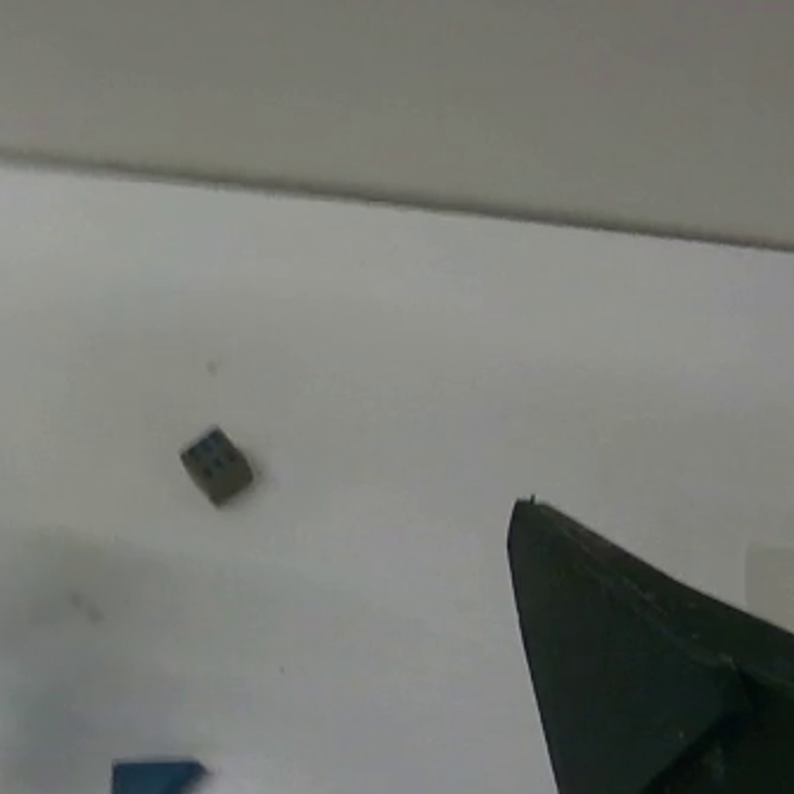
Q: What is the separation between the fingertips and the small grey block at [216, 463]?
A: Roughly 38.0 centimetres
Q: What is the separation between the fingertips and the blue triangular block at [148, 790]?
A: Roughly 34.6 centimetres
